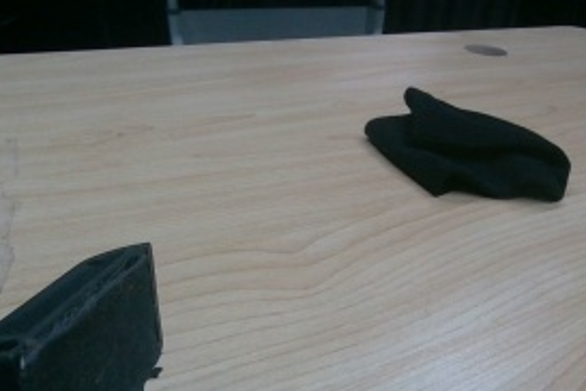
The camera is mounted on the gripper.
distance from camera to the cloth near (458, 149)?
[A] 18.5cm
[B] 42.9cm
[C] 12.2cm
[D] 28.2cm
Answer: D
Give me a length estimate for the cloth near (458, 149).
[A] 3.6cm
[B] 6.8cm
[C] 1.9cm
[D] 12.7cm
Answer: D
